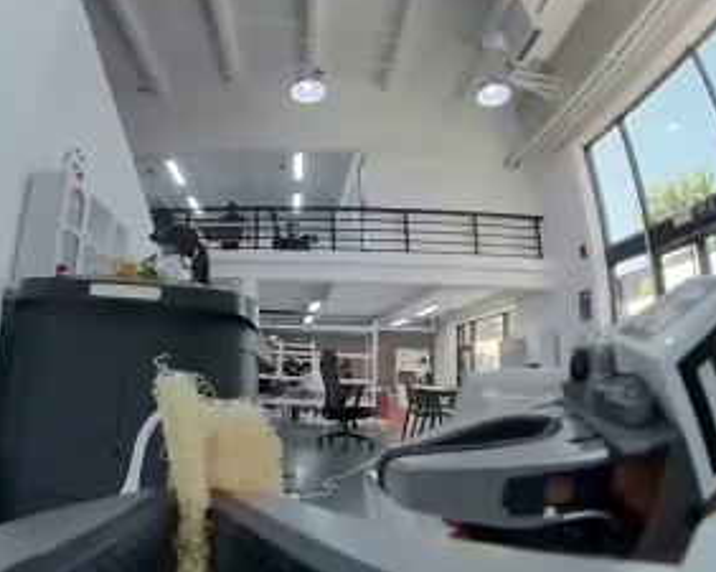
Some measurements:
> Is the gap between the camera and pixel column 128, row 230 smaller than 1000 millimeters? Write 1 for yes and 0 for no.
0
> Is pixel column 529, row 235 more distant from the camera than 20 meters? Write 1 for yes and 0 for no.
0
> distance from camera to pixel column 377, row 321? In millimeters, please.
6944 millimeters
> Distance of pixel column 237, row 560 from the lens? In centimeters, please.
8.2 centimeters
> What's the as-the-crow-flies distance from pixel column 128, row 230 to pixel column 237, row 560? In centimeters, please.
327.1 centimeters
